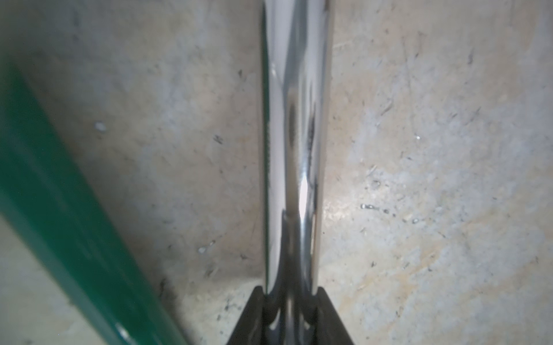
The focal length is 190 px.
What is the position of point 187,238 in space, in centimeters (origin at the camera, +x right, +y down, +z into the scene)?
(-4.5, 2.6, 9.2)

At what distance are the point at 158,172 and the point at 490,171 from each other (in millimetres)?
161

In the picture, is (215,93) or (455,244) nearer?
(215,93)

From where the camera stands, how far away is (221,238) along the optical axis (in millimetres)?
94

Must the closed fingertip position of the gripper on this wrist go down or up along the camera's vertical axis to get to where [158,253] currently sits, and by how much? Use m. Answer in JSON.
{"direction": "up", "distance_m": 0.018}

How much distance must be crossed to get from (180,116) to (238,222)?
0.049 meters

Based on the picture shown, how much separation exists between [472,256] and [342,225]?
0.086m

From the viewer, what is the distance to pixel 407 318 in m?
0.124

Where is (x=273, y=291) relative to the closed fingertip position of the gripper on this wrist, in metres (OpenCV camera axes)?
(-0.004, -0.012, -0.023)

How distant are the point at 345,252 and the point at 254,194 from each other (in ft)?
0.188

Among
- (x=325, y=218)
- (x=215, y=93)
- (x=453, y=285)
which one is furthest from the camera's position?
(x=453, y=285)

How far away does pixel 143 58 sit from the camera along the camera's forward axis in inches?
2.78

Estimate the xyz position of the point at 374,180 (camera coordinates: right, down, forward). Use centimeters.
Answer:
(4.5, 0.0, 9.4)

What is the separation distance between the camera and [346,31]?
0.248 ft

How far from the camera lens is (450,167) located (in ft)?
0.318

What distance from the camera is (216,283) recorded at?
0.329 ft

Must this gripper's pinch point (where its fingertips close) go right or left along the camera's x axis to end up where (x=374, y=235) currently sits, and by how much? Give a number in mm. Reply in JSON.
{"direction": "right", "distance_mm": 49}

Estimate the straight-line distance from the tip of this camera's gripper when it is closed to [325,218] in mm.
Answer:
40

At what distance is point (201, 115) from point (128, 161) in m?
0.035

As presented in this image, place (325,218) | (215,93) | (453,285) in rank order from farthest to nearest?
(453,285) > (325,218) > (215,93)

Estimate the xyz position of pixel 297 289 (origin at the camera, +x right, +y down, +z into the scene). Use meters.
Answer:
(0.005, 0.037, 0.072)

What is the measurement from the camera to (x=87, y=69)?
0.070 meters

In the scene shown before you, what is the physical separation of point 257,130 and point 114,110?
0.181 feet

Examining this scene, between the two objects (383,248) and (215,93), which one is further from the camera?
(383,248)

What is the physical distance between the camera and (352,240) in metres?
0.102

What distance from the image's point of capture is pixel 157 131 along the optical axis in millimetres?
78
